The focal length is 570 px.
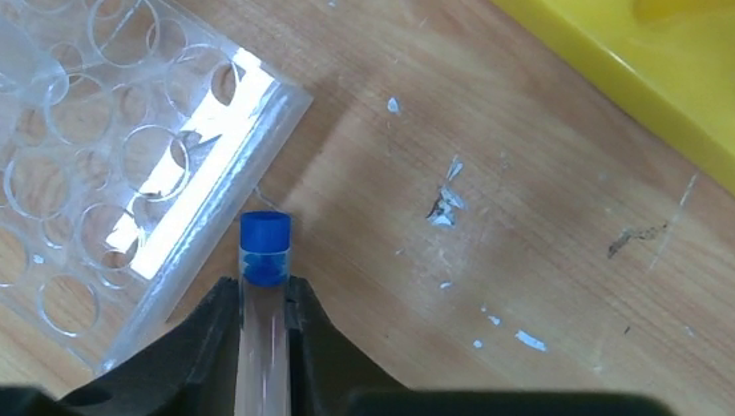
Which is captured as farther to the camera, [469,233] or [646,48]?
[469,233]

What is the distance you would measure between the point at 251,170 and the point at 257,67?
2.6 centimetres

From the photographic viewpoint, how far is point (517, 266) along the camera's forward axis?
0.492 ft

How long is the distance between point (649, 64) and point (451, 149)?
0.04 meters

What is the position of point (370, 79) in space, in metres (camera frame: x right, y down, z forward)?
(0.000, -0.031, 0.141)

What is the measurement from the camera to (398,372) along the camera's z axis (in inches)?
6.10

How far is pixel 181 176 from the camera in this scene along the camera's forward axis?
14.4 cm

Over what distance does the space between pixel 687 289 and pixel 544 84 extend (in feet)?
0.20

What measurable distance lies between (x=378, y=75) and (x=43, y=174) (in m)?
0.09

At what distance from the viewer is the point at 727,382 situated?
156mm

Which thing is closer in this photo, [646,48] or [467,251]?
[646,48]

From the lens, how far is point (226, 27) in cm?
13.8

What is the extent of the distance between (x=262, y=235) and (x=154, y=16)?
61 millimetres

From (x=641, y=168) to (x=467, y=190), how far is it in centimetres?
4.1

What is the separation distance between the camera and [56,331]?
0.15 m

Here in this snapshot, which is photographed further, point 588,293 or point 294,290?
point 588,293

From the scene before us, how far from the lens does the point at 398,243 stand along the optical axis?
14.8cm

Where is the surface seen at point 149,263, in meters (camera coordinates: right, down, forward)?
(-0.059, 0.015, 0.148)

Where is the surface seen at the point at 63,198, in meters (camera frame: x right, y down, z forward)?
(-0.082, -0.003, 0.144)

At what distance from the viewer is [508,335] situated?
6.03 inches

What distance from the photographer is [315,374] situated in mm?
83
